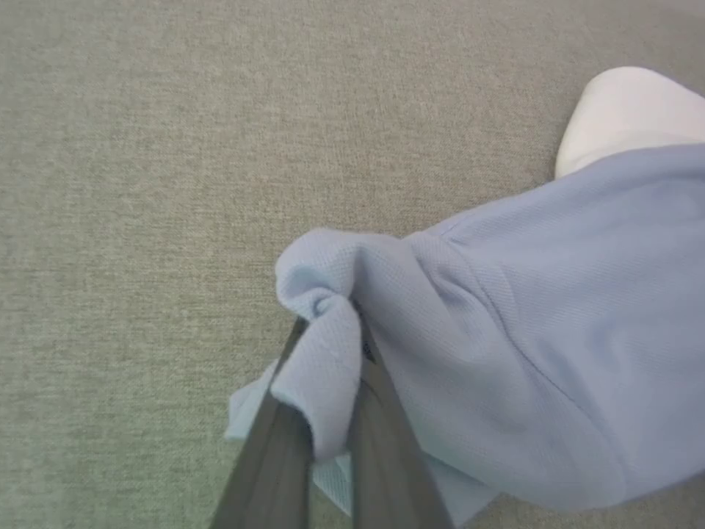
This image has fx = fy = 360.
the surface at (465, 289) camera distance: 11.4cm.
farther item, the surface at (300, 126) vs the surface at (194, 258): The surface at (300, 126).
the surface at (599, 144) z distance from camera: 16.3cm.
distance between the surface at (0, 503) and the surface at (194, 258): 8.7cm.
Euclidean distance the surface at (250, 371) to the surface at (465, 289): 7.2cm.
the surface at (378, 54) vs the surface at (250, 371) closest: The surface at (250, 371).
